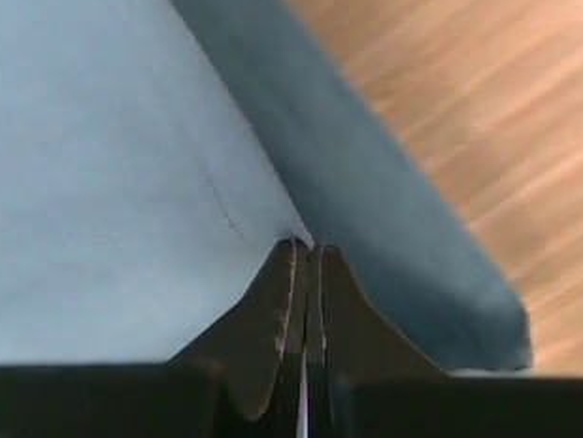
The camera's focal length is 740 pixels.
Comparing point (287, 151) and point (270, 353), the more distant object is point (287, 151).
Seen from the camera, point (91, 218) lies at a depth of 22.1 cm.
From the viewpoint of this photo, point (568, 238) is 19.9 cm away.
